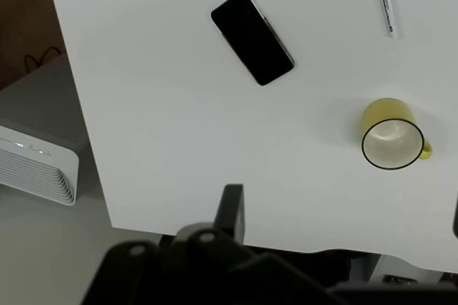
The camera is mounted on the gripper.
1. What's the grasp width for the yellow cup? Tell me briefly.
About 4.0 in across.
